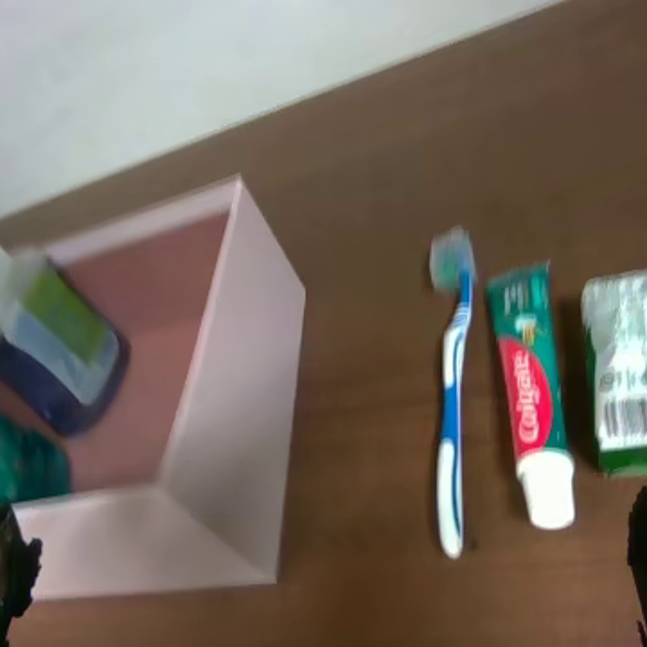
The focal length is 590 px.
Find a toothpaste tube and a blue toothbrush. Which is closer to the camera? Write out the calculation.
Toothpaste tube: pixel (518, 288), depth ≈ 30.1 cm
Blue toothbrush: pixel (452, 252), depth ≈ 33.7 cm
Comparison: 30.1 < 33.7
Answer: toothpaste tube
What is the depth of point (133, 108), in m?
0.628
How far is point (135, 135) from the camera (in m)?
0.651
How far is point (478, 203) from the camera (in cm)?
37.9
